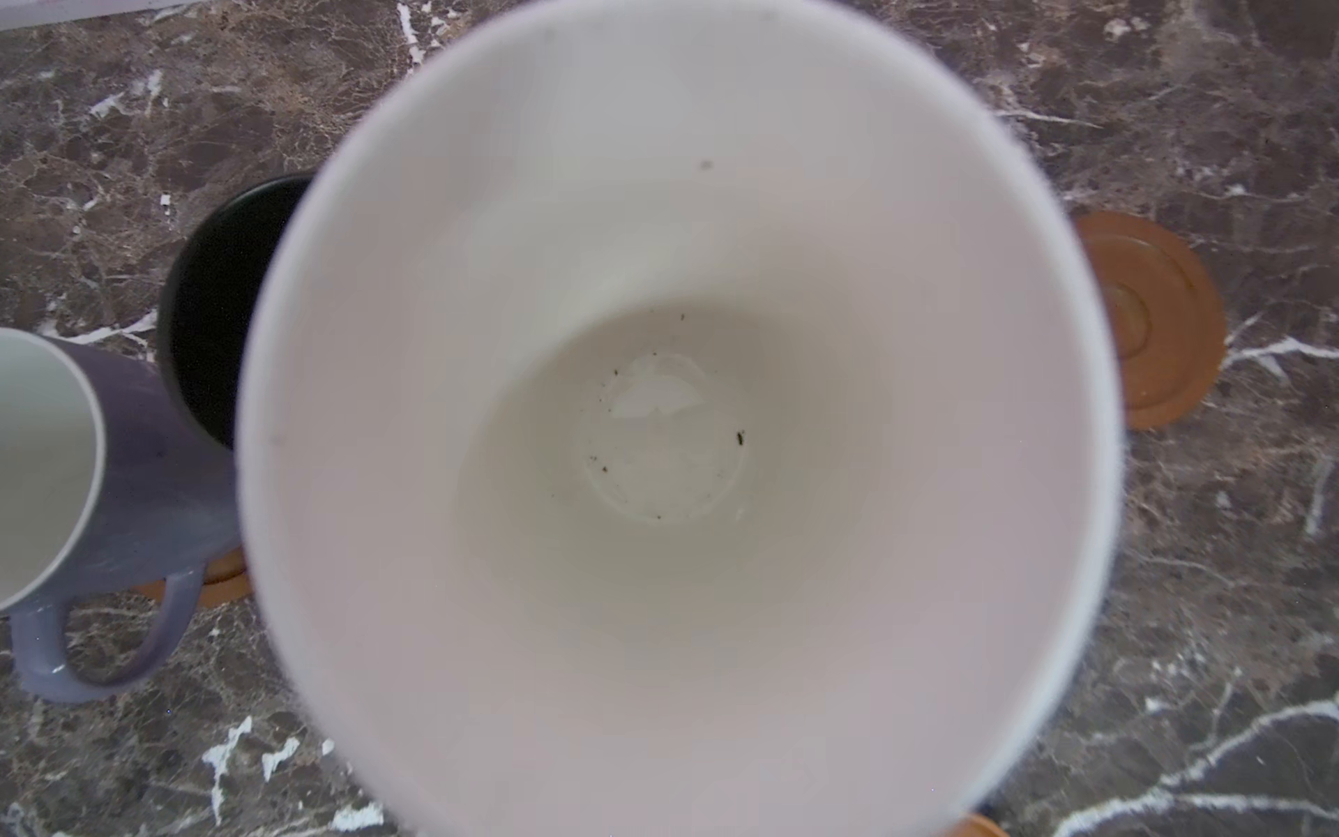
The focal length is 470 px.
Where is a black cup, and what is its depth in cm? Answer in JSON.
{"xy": [216, 277], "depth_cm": 15.2}
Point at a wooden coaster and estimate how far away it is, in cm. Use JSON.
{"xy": [1164, 306], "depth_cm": 24.6}
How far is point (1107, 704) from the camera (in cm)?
23.1
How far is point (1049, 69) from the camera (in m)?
0.273
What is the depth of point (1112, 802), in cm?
22.6
